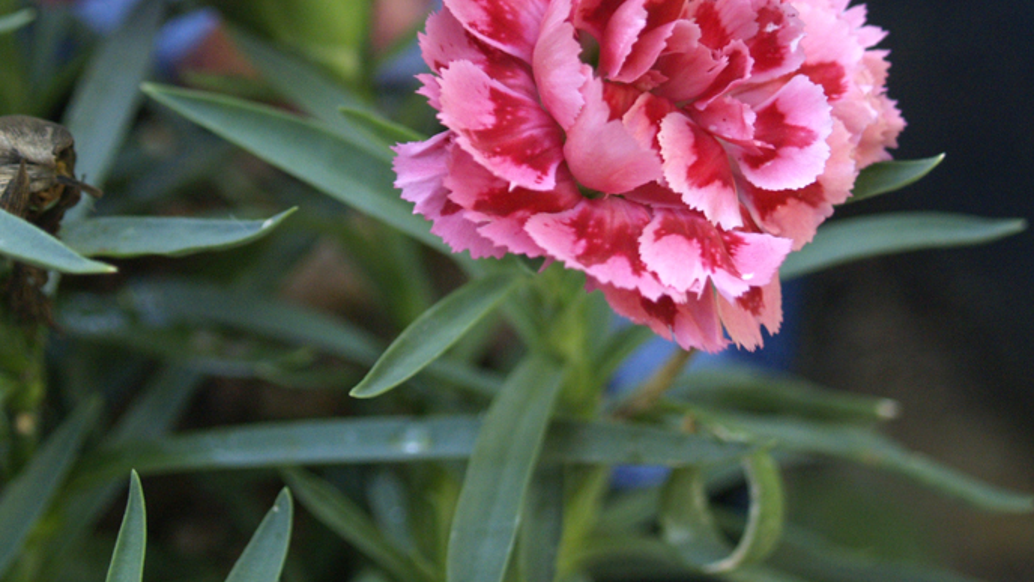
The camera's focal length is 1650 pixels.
How far back from point (526,124) is the leaf blade @ (304,155) along the optical axis?
Roughly 2.9 cm
How far back from point (719,310) is the narrow green leaf @ (397,447) along the optical axis?
Roughly 2.9 cm
Give the depth of point (594,151) relative to the camera.
Roughly 13.8 cm
